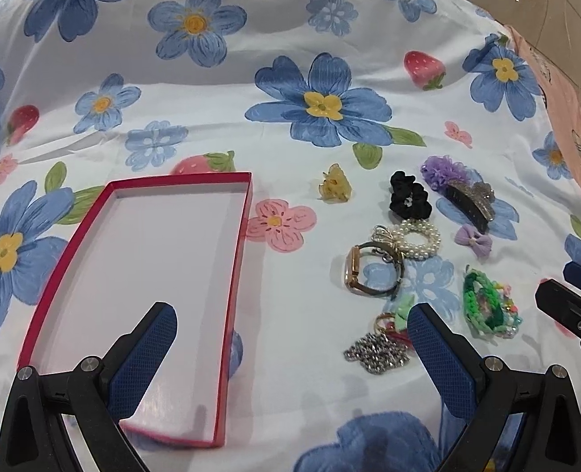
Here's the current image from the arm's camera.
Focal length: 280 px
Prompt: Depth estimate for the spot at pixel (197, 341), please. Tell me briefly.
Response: The camera is separated from the spot at pixel (197, 341) by 8.2 inches.

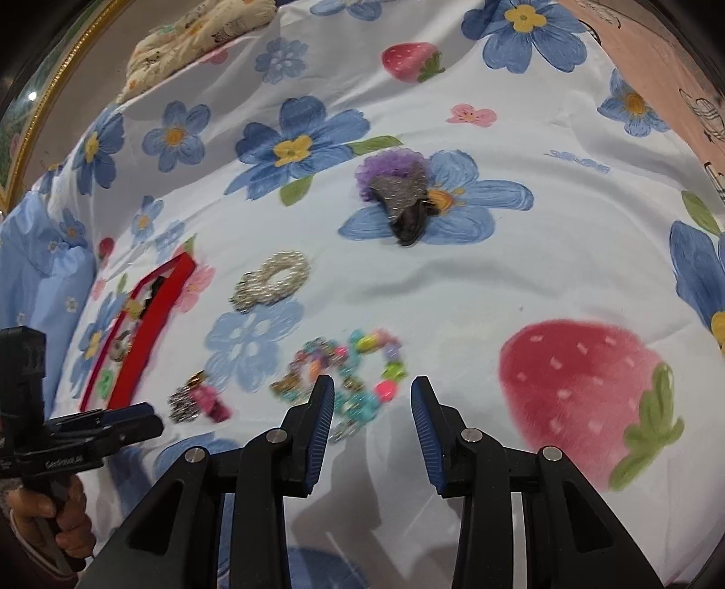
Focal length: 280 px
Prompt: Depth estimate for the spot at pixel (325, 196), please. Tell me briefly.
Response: The camera is separated from the spot at pixel (325, 196) by 12.4 inches.

